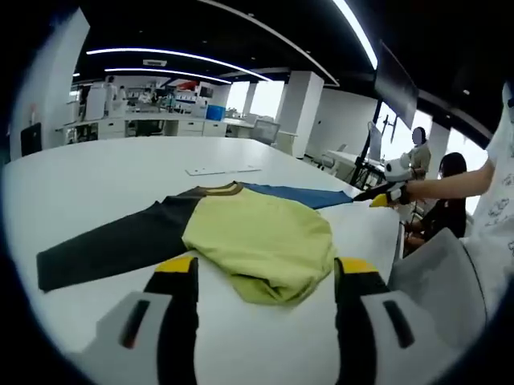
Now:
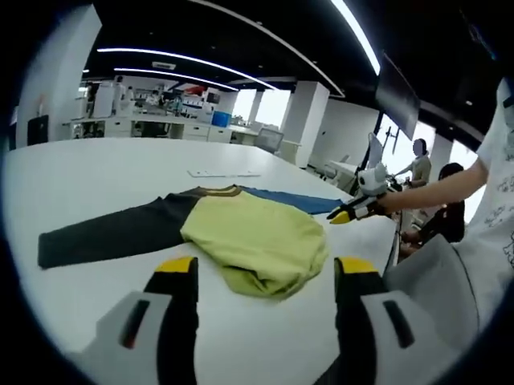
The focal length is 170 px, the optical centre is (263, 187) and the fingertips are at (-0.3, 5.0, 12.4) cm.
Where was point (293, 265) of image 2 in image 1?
[304, 267]
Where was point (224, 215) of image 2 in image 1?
[226, 216]
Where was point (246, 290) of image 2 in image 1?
[259, 299]
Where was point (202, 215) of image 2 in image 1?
[204, 218]
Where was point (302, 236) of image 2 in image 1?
[309, 234]
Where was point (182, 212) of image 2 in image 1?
[181, 215]
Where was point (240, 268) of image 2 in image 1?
[250, 276]
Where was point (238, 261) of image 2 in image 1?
[248, 270]
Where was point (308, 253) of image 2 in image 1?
[318, 253]
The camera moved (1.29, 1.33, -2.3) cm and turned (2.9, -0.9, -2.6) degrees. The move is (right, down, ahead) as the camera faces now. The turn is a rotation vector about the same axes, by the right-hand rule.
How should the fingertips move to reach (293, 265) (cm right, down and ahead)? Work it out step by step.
Same point in image 1: (304, 267)
Lens distortion: too large to triangulate
Depth ≈ 25.8 cm
Right of the camera ≈ 4.9 cm
Down from the camera ≈ 12.9 cm
Offset = (right, down, depth) - fingertips = (4.9, 12.9, 25.8) - (-0.3, 5.0, 12.4) = (5.2, 7.9, 13.4) cm
Would closing now pinch that exact spot? no
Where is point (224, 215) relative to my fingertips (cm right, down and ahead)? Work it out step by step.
Same point in image 1: (226, 216)
Lens distortion: small
Corrected for the turn = (226, 216) rotated by (-2.9, 0.9, 2.6) degrees = (227, 223)
Shift in y = 223 - 215 = 8 px, too small to triangulate
Depth ≈ 36.3 cm
Right of the camera ≈ -8.7 cm
Down from the camera ≈ 6.1 cm
Offset = (right, down, depth) - fingertips = (-8.7, 6.1, 36.3) - (-0.3, 5.0, 12.4) = (-8.4, 1.1, 23.9) cm
Would closing now pinch that exact spot? no
